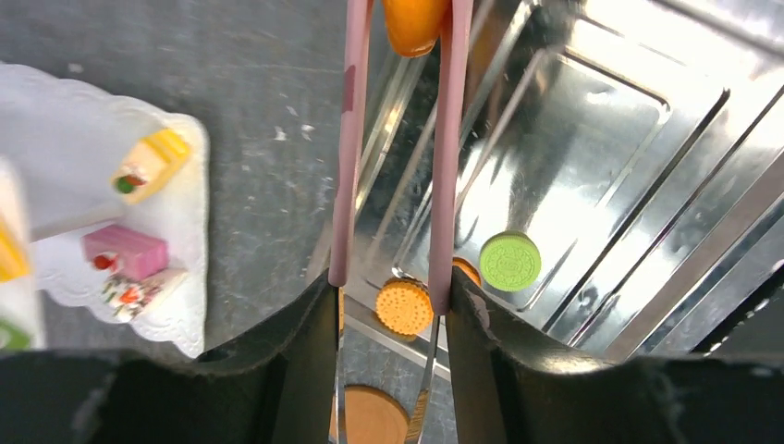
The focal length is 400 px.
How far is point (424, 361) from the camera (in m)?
0.355
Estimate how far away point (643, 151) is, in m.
0.254
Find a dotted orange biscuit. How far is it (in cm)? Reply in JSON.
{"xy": [404, 310], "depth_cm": 32.8}
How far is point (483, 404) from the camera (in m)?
0.074
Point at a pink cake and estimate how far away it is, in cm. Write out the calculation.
Location: (123, 252)
Edge pixels: (118, 273), (131, 230)
Size in the image = sqrt((131 - 118)^2 + (273 - 230)^2) = 45 px
True size ≈ 4.3 cm
Depth = focal length * true size / size in the image = 400 * 4.3 / 45 = 38.2 cm
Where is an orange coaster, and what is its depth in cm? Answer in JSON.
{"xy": [376, 418], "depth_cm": 38.9}
